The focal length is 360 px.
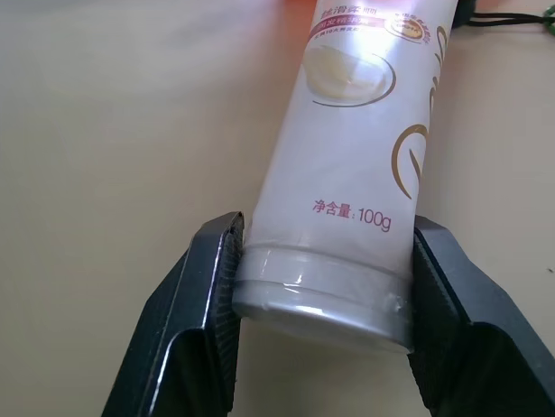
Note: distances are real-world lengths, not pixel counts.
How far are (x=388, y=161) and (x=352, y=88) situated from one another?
0.023m

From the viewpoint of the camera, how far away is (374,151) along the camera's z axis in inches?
3.33

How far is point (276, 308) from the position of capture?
0.069 metres

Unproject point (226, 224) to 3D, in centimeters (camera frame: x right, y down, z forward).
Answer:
(-1.2, 0.4, 8.5)

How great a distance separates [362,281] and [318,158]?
1.20 inches

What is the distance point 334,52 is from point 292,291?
6.9 cm

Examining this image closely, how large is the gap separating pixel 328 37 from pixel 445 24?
0.135 ft

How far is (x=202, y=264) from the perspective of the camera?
0.232 feet

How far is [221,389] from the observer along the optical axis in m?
0.067

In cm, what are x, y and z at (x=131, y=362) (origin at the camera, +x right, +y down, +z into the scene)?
(-2.3, 2.5, 5.6)

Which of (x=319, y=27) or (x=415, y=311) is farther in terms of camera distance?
(x=319, y=27)

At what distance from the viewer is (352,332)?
0.070 meters

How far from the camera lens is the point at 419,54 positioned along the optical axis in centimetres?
10.2

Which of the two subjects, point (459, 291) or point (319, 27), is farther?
point (319, 27)

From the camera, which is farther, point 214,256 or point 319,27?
point 319,27

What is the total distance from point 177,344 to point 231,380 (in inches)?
0.78

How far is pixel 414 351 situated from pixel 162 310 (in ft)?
0.170

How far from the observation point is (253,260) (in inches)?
3.05

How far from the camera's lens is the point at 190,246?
7.6 cm

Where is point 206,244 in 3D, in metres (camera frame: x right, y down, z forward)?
(-0.015, 0.008, 0.076)

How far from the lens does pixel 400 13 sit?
0.343 ft
